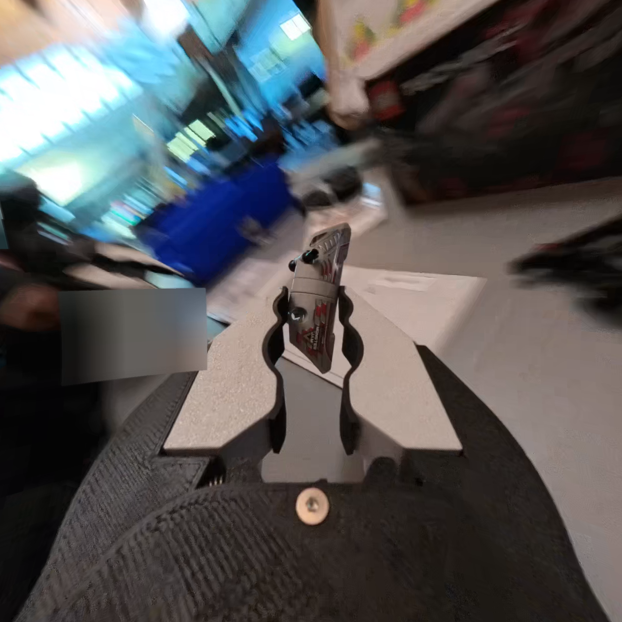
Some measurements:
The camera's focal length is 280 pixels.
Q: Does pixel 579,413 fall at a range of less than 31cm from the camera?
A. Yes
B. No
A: A
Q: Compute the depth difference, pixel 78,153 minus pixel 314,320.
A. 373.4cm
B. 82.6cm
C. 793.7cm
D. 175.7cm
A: A
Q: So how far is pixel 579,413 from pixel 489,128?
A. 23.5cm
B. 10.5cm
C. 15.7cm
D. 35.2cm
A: A
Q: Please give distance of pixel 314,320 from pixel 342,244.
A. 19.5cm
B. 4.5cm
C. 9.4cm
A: B
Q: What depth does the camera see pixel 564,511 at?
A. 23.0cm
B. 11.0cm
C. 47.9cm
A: B
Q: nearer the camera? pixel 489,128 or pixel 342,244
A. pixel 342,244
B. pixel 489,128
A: A
